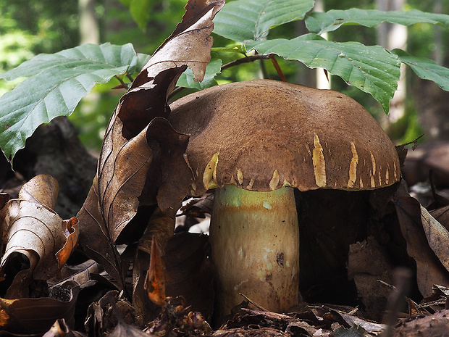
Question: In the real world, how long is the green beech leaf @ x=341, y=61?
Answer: 7 centimetres

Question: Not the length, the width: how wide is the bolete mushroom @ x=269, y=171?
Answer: 11 centimetres

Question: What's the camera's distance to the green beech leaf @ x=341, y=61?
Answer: 30 centimetres

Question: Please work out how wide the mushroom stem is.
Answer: 4 centimetres

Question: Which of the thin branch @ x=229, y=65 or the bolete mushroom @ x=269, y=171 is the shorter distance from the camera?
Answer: the bolete mushroom

